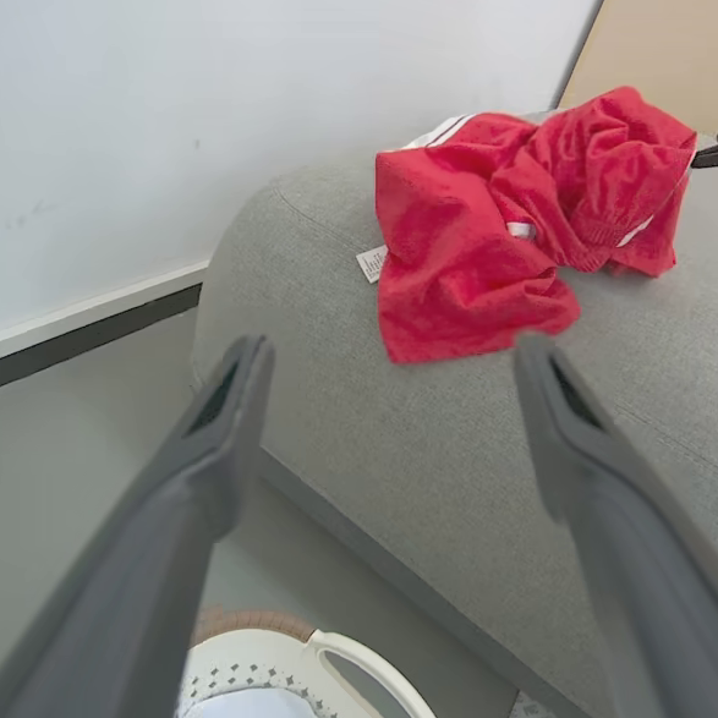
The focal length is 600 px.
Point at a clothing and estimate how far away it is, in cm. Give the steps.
Location: (526, 218)
Endpoints: (385, 251), (684, 196)
Size in the image = √((684 − 385)² + (251 − 196)²) = 304 px
Physical size ≈ 21.4 cm
Distance = focal length × physical size / size in the image = 600 × 21.4 / 304 = 42.2 cm
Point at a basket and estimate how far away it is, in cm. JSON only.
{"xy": [283, 657], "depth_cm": 39.4}
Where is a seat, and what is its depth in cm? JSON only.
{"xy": [697, 387], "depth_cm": 40.0}
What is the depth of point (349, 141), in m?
0.96
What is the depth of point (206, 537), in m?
0.08
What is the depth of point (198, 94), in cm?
67.3
